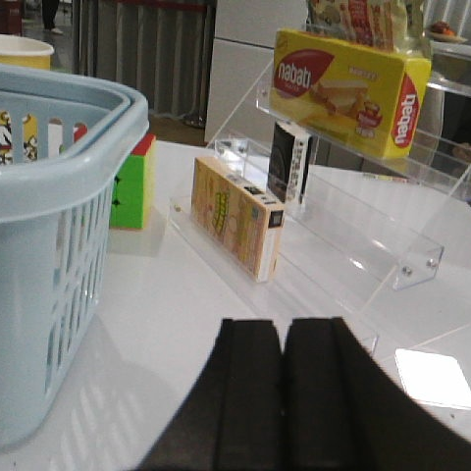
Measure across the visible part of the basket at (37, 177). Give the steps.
Real span ≈ 24.0 cm
Edges: (54, 73), (54, 396)
Span in pixels = 396 − 73 = 323 px
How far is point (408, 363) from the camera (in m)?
0.426
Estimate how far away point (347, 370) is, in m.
0.089
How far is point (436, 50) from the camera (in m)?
0.483
